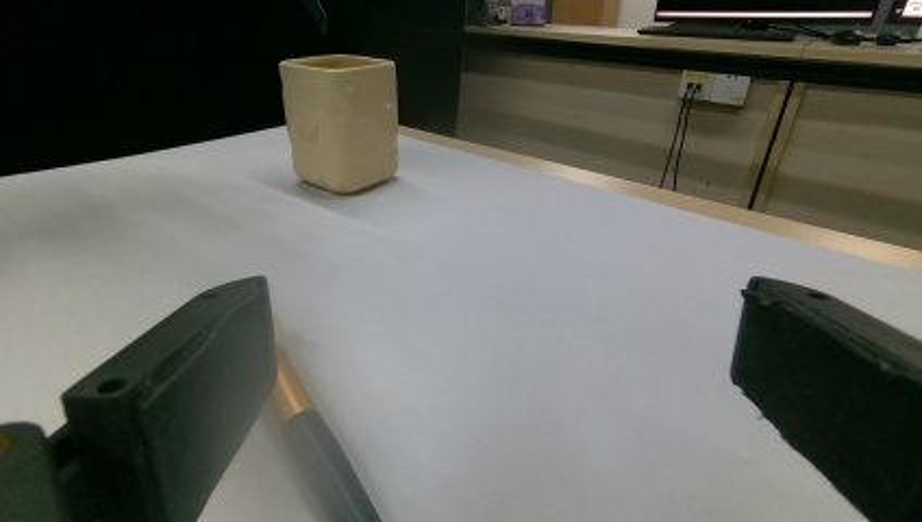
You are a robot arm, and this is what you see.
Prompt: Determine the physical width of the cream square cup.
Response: 9.6 cm.

